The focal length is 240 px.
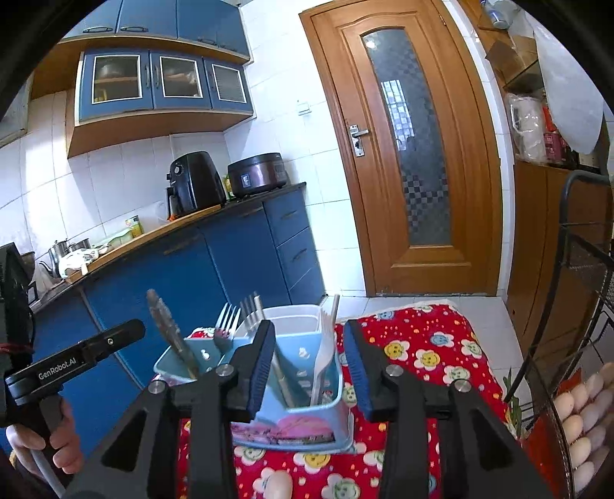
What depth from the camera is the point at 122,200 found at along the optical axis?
854 mm

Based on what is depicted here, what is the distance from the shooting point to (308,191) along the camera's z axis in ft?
4.527

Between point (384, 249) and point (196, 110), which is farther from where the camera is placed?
point (384, 249)

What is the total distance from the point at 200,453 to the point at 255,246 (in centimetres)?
100.1

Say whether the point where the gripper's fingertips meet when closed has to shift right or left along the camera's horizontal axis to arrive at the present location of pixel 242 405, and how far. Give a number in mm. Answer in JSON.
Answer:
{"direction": "left", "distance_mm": 22}

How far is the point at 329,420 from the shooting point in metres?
0.178

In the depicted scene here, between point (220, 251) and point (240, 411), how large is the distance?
837 mm

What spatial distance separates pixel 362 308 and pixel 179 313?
106.3 centimetres

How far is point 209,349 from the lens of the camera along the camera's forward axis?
242mm

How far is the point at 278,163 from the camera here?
1.166 m

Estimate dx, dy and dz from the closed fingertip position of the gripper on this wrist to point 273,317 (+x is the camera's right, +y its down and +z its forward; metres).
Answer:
(-0.058, 0.047, 0.249)

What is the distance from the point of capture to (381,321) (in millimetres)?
381

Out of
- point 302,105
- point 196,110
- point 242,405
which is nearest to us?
point 242,405

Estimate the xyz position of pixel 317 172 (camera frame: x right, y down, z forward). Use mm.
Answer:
(57, -553, 1301)

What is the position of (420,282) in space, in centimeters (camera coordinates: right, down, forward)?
(68.4, 9.7, 131.0)

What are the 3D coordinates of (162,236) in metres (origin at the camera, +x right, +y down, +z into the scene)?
(-0.439, -0.092, 0.611)

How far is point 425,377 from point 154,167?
1.409 metres

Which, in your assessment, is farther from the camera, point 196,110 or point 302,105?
point 302,105

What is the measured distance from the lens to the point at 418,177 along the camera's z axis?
3.530 ft

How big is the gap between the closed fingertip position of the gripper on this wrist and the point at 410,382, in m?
0.070

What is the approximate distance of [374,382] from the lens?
74 mm

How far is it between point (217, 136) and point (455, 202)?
5.096ft

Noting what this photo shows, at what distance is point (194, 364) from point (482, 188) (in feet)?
4.424

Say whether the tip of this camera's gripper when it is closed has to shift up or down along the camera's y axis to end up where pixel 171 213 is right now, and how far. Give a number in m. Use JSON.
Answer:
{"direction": "up", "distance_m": 0.274}

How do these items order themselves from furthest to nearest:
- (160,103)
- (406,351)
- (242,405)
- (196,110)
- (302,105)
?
(302,105) > (196,110) > (160,103) > (406,351) > (242,405)

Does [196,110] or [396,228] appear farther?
[396,228]

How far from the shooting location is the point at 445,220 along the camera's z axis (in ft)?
3.635
